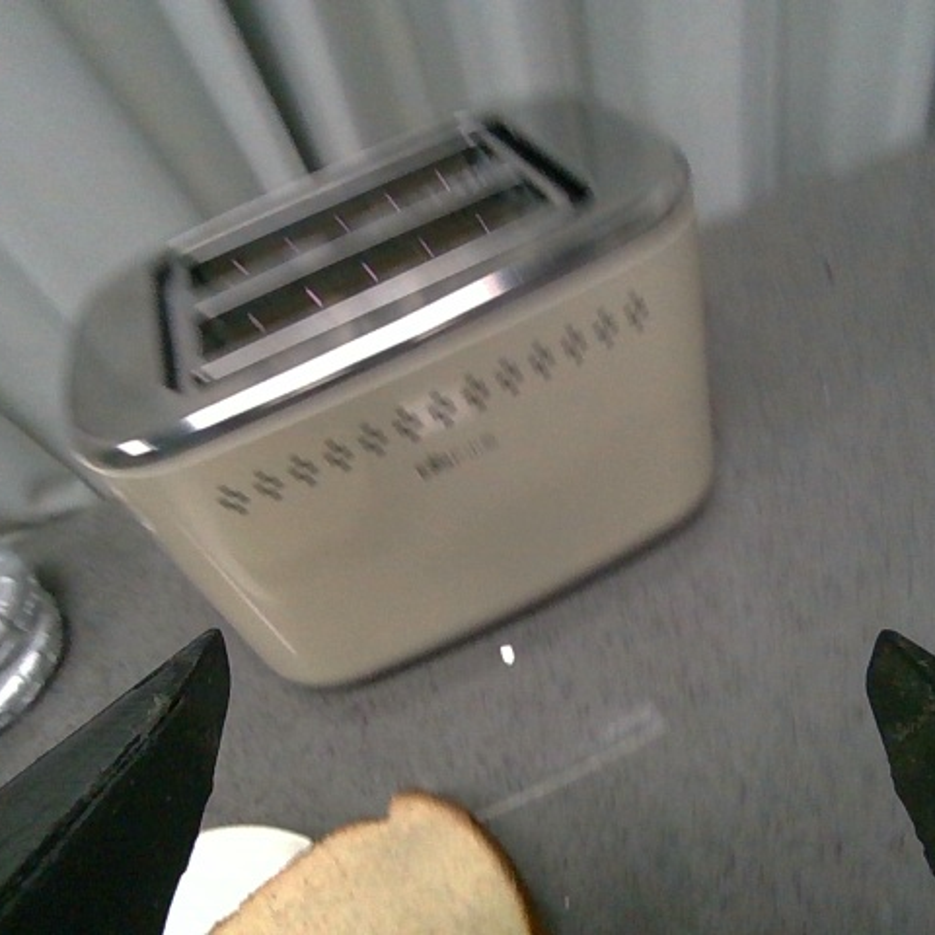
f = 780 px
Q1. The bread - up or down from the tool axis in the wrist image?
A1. down

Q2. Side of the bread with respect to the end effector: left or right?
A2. left

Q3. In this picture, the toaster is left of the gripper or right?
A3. left

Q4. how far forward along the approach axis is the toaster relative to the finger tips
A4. about 16.5 centimeters

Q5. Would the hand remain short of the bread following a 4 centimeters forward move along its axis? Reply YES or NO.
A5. YES

